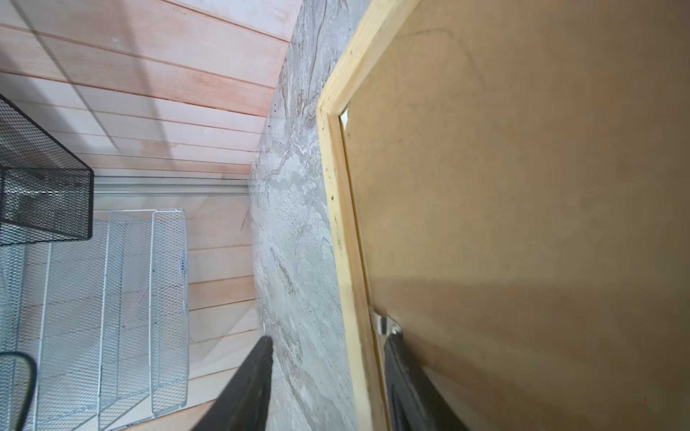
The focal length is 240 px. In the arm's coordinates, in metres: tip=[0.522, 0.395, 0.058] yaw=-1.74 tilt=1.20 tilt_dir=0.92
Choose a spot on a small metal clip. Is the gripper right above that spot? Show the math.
Small metal clip: at (384, 322)
Spot straight below the gripper: (369, 337)
Error right in the image ≈ 0.004 m
Error up in the image ≈ 0.007 m
Image right, in the arm's axes = (cos(yaw), sin(yaw)) = (cos(-1.74), sin(-1.74)) = (-0.168, -0.986)
Image up, in the arm's axes = (-sin(yaw), cos(yaw)) = (0.986, -0.168)
Move = error right × image right + error up × image up = 0.004 × (-0.168, -0.986) + 0.007 × (0.986, -0.168) = (0.006, -0.005) m
New position = tip + move = (0.522, 0.395) + (0.006, -0.005) = (0.528, 0.390) m
Length of the move = √(0.006² + (-0.005)²) = 0.008 m
Lined up (within 0.02 m)? 0.008 < 0.02, so yes
